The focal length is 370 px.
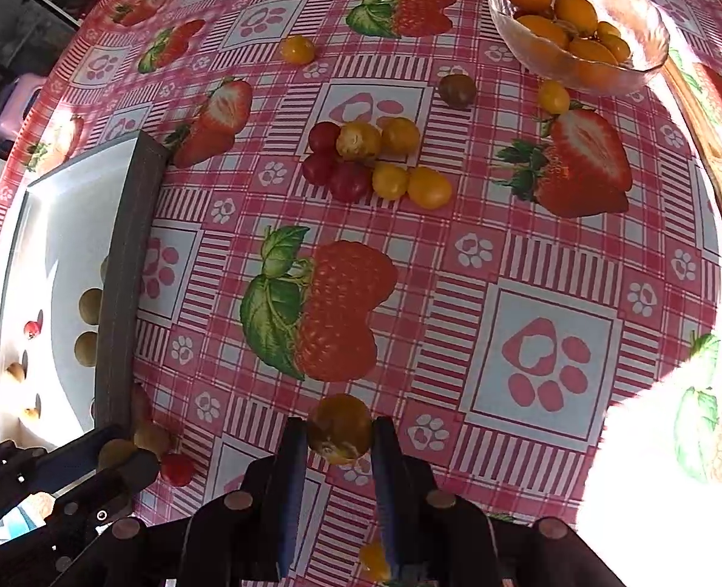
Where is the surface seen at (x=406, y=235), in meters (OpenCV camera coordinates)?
(0.025, -0.031, 0.197)

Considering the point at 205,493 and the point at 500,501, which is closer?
the point at 500,501

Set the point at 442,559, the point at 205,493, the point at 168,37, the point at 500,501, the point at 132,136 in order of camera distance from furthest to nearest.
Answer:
the point at 168,37
the point at 132,136
the point at 205,493
the point at 500,501
the point at 442,559

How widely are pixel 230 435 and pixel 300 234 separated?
0.125 m

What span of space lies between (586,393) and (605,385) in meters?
0.012

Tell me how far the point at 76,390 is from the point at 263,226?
210 mm

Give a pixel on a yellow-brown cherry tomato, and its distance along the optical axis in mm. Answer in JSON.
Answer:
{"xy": [340, 428], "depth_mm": 113}

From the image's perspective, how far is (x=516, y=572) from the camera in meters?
0.058

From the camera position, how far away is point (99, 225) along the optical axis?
262mm

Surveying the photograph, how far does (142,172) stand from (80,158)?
0.099m

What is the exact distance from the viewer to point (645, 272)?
16.0cm

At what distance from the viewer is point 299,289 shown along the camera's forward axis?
0.205 metres

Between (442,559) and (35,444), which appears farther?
(35,444)

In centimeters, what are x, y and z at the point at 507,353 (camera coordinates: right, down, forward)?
(7.3, 2.8, 17.2)

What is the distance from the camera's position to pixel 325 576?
6.57 inches

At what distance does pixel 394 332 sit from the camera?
0.617 feet

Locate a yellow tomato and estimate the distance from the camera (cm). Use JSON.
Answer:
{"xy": [298, 48], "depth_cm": 22.8}

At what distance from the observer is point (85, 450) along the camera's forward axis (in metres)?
0.140

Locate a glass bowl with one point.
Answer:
(650, 36)

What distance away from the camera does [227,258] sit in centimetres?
22.2
